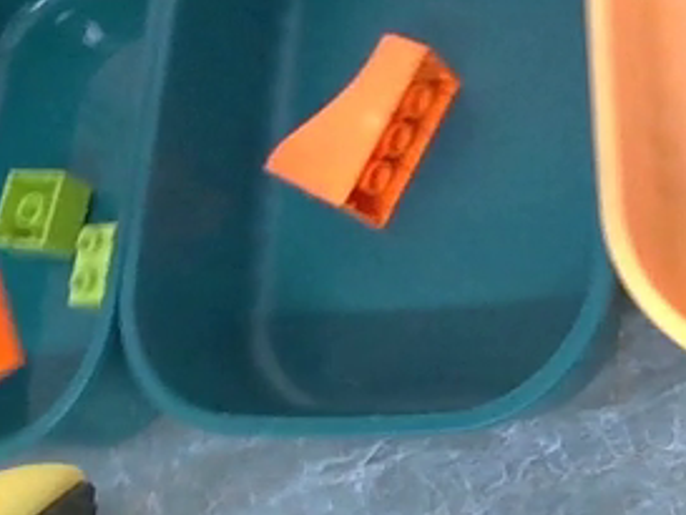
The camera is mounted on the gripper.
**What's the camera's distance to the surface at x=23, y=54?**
19.2 inches.

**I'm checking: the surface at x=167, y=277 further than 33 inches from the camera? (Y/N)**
N.

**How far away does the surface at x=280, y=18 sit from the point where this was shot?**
16.2 inches.

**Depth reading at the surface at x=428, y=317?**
13.7 inches.

